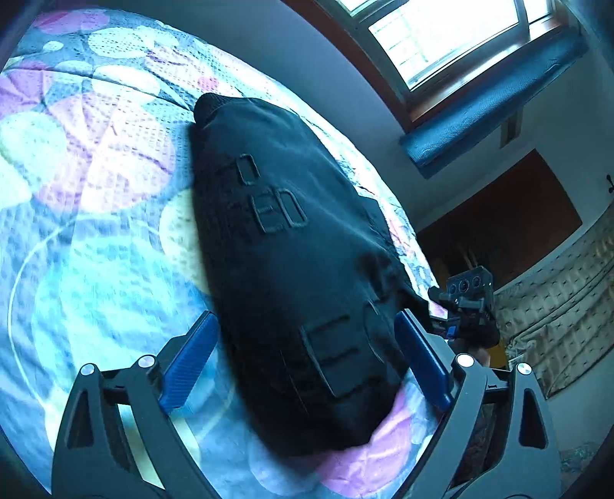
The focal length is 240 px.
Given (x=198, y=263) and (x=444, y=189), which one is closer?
(x=198, y=263)

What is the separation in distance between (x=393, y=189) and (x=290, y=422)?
1.548 meters

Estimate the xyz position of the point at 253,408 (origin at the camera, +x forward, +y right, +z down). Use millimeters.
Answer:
(123, -34, 102)

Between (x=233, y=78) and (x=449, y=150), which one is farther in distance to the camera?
(x=449, y=150)

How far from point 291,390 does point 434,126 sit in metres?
1.270

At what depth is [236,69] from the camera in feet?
1.123

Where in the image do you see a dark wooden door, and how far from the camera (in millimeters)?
(506, 227), 1639 millimeters

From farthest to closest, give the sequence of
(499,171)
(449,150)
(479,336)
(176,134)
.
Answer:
1. (499,171)
2. (449,150)
3. (479,336)
4. (176,134)

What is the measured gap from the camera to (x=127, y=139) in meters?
0.144

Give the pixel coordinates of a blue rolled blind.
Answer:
[491,103]

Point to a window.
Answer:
(441, 34)

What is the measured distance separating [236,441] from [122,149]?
0.226 metres

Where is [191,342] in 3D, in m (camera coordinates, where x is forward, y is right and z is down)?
(0.086, -0.049, 0.040)

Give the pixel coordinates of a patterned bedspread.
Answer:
[96,238]

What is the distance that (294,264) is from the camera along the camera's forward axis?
13.0 centimetres

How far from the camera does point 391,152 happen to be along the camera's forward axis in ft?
3.706

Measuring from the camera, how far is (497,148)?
1419 millimetres

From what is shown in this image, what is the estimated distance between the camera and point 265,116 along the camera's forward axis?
194mm

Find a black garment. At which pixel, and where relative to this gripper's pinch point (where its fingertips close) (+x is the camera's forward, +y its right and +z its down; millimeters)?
(299, 276), offset (-3, -4, -20)

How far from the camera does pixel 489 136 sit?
4.128 feet

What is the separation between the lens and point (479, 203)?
1.840m

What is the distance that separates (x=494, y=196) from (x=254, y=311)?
251.5 centimetres
